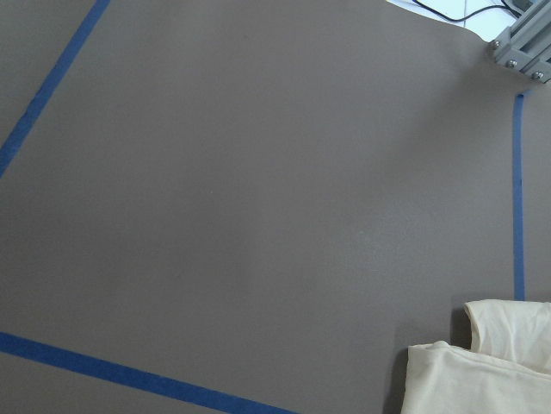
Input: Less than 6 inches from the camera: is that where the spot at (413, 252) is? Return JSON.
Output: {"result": false}
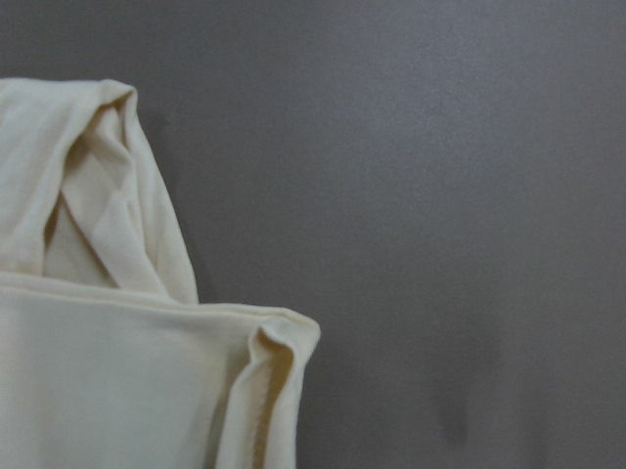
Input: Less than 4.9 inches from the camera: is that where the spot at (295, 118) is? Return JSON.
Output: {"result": false}
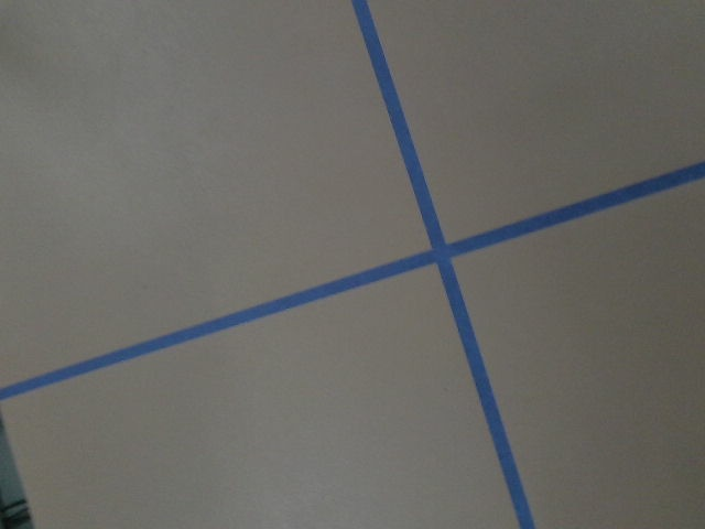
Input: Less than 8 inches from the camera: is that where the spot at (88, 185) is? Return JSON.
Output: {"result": false}
